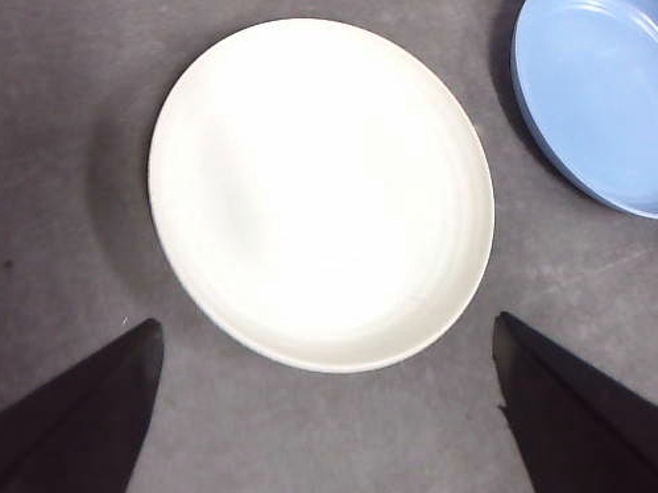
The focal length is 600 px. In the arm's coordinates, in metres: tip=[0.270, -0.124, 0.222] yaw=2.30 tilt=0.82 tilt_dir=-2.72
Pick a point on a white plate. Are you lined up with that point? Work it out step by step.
White plate: at (322, 194)
Spot straight below the gripper: (210, 403)
Gap right in the image ≈ 0.054 m
Gap up in the image ≈ 0.115 m
Image right, in the arm's axes = (cos(yaw), sin(yaw)) = (cos(2.30), sin(2.30)) = (-0.666, 0.746)
Image up, in the arm's axes = (-sin(yaw), cos(yaw)) = (-0.746, -0.666)
Move = gap right × image right + gap up × image up = 0.054 × (-0.666, 0.746) + 0.115 × (-0.746, -0.666) = (-0.122, -0.036) m
Goal = tip + move = (0.270, -0.124) + (-0.122, -0.036) = (0.148, -0.160) m
Distance to move = √((-0.122)² + (-0.036)²) = 0.127 m
Lined up (within 0.02 m)? 0.127 ≥ 0.02, so no
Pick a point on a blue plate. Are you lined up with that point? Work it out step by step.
Blue plate: at (625, 90)
Spot straight below the gripper: (210, 403)
Gap right in the image ≈ 0.301 m
Gap up in the image ≈ 0.234 m
Image right, in the arm's axes = (cos(yaw), sin(yaw)) = (cos(2.30), sin(2.30)) = (-0.666, 0.746)
Image up, in the arm's axes = (-sin(yaw), cos(yaw)) = (-0.746, -0.666)
Move = gap right × image right + gap up × image up = 0.301 × (-0.666, 0.746) + 0.234 × (-0.746, -0.666) = (-0.375, 0.069) m
Goal = tip + move = (0.270, -0.124) + (-0.375, 0.069) = (-0.105, -0.055) m
Distance to move = √((-0.375)² + 0.069²) = 0.381 m
Lined up (within 0.02 m)? 0.381 ≥ 0.02, so no
